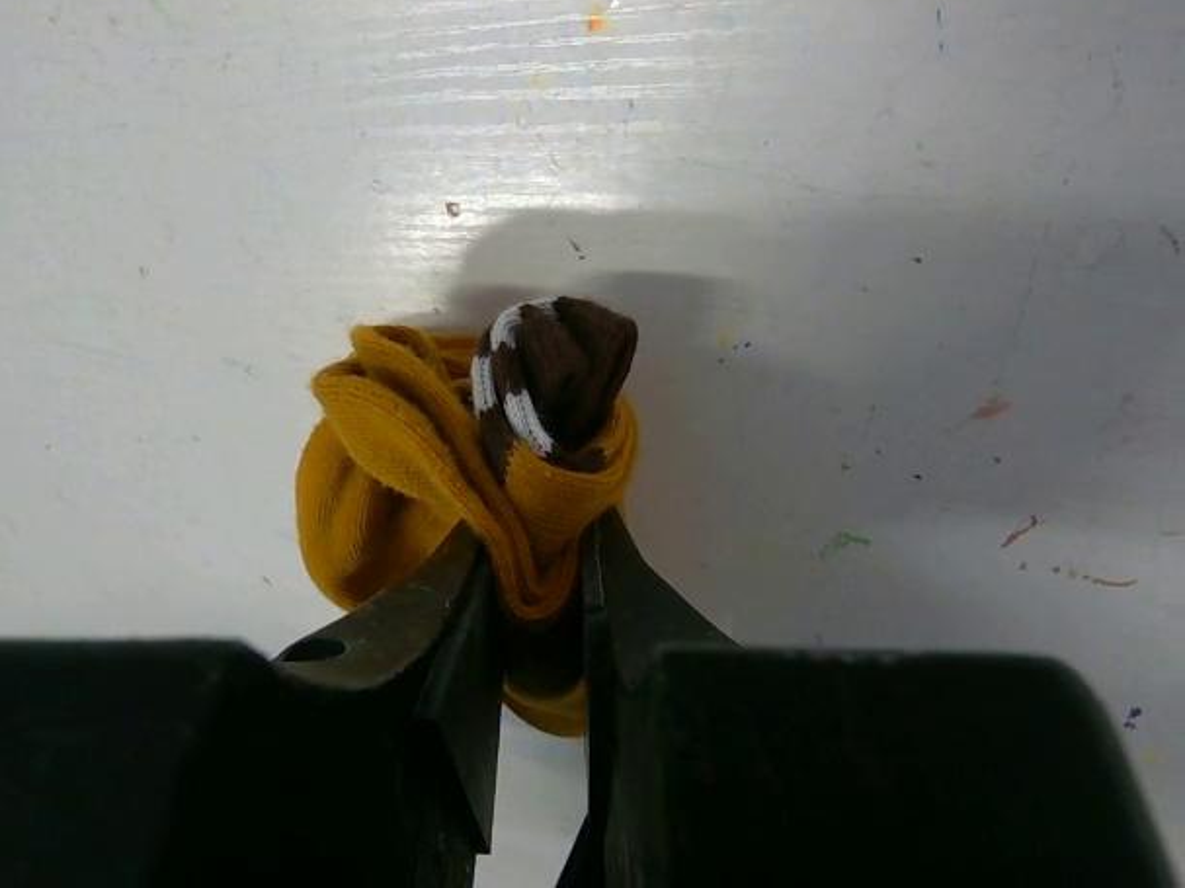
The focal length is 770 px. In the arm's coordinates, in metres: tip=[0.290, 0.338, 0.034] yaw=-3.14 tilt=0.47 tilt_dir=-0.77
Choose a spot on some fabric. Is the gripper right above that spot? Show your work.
Fabric: pixel (502, 430)
Going straight down, the gripper lands at: (586, 452)
Offset right in the picture ≈ -0.001 m
Offset up in the picture ≈ 0.026 m
Picture right, in the arm's axes = (cos(yaw), sin(yaw)) = (cos(-3.14), sin(-3.14)) = (-1.000, -0.002)
Picture up, in the arm's axes = (-sin(yaw), cos(yaw)) = (0.002, -1.000)
Move = offset right × picture right + offset up × picture up = -0.001 × (-1.000, -0.002) + 0.026 × (0.002, -1.000) = (0.001, -0.026) m
New position = tip + move = (0.290, 0.338) + (0.001, -0.026) = (0.291, 0.312) m
Distance to move = √(0.001² + (-0.026)²) = 0.026 m
Lined up (within 0.02 m)? 0.026 ≥ 0.02, so no
